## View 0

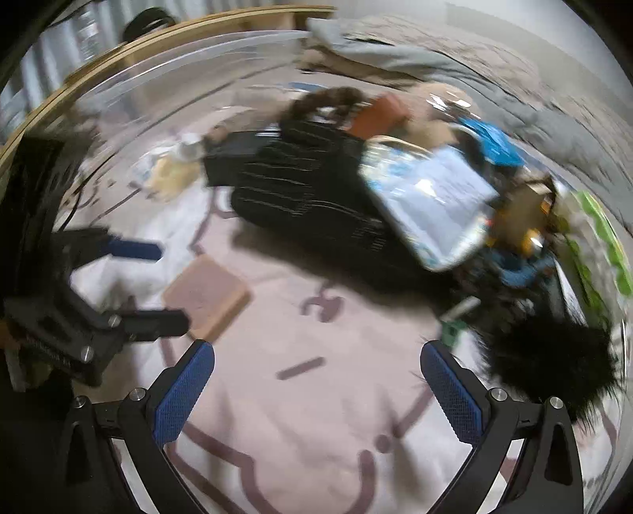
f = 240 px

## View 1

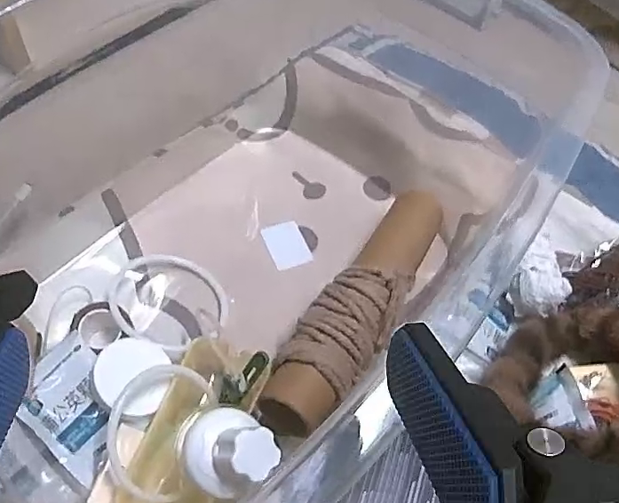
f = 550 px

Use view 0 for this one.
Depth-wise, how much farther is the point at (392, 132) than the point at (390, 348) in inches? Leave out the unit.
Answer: 2.5
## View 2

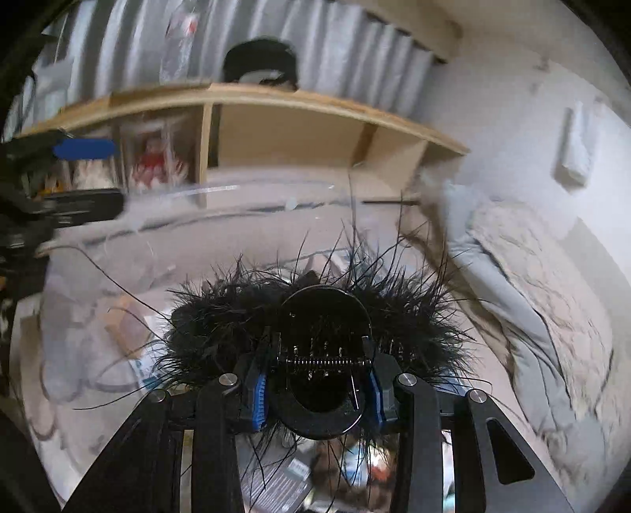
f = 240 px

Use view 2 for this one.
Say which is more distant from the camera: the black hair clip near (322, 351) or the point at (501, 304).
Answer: point at (501, 304)
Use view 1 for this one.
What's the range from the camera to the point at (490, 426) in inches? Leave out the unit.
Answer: 3.6
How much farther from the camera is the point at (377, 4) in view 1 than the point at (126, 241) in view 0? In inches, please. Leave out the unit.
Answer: 7.7
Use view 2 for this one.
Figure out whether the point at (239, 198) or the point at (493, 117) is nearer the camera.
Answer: point at (239, 198)
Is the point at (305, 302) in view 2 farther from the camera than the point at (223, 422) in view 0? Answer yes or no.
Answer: No
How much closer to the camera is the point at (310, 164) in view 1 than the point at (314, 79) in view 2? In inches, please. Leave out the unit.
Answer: 6.5
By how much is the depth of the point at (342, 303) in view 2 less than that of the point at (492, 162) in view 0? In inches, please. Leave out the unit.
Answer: 2.2
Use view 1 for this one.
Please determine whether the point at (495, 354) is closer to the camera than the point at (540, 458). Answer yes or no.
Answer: No
